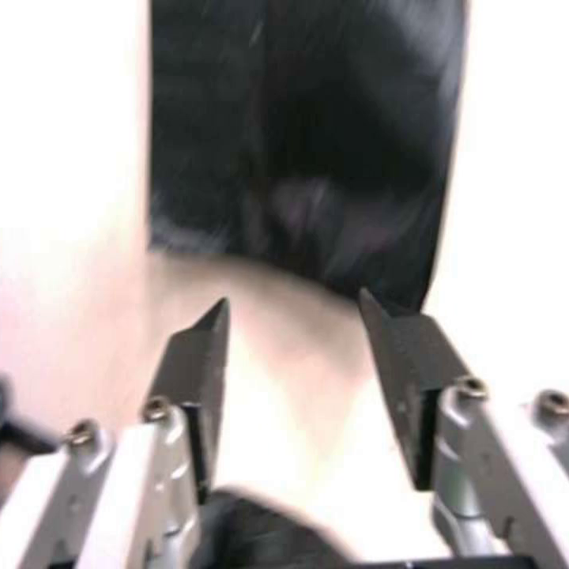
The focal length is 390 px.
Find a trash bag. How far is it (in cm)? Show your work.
Position in the image: (303, 115)
Opposite edges: (152, 152), (451, 155)
Apparent size = sqrt((451 - 152)**2 + (155 - 152)**2) = 299 px
Real size ~ 30.1 cm
Depth = focal length * real size / apparent size = 390 * 30.1 / 299 = 39.3 cm
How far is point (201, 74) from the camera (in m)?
0.391
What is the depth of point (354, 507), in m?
0.517
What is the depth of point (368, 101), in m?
0.335
